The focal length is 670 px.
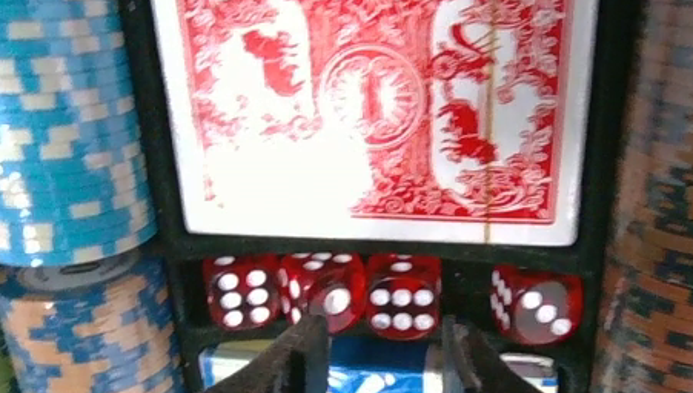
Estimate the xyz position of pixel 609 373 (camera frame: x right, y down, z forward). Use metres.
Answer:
(0.059, 0.040, 0.142)

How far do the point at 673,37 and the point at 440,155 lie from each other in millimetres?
51

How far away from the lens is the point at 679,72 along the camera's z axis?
0.113m

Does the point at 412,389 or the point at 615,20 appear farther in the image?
the point at 412,389

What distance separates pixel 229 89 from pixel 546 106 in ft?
0.220

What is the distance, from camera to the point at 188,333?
170 mm

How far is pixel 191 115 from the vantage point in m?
0.152

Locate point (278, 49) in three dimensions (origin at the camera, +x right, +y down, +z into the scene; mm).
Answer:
(-14, -30, 143)

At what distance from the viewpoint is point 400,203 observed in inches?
5.87

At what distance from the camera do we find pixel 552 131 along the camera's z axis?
0.449ft

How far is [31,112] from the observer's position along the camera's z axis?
13.6 cm

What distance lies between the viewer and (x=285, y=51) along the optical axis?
0.143 metres

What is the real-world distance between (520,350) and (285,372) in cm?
7.1

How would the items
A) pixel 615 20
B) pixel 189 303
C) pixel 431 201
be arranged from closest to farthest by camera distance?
pixel 615 20 < pixel 431 201 < pixel 189 303

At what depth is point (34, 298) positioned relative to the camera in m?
0.152

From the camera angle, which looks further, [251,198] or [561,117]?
[251,198]

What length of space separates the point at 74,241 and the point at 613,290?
115 mm

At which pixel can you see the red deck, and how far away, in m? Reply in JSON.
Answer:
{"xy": [371, 82], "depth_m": 0.141}
